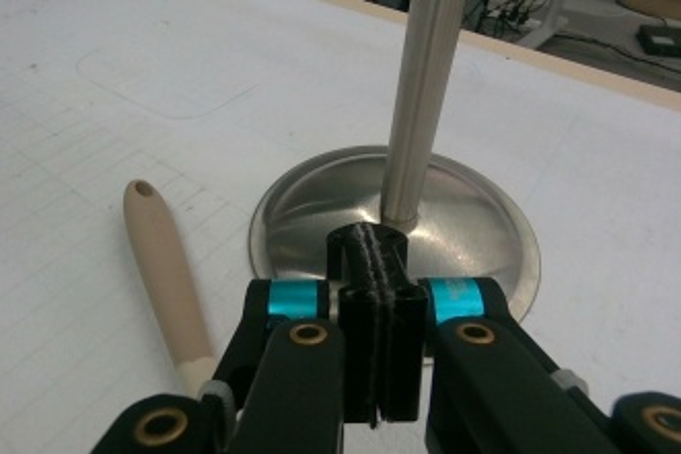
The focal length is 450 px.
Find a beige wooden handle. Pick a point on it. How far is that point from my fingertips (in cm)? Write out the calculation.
Where the fingertips would meet: at (351, 271), depth ≈ 11.2 cm
Beige wooden handle: at (155, 239), depth ≈ 21.4 cm
Ahead = object depth − fingertip depth = 21.4 − 11.2 = 10.2 cm
Right of the fingertips ≈ -8.6 cm
Down from the fingertips ≈ -1.0 cm
Total distance = √(ahead² + right² + down²) = √(10.2² + (-8.6)² + (-1.0)²) = 13.4 cm
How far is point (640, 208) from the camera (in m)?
0.249
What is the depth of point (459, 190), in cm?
24.6
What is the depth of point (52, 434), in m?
0.168
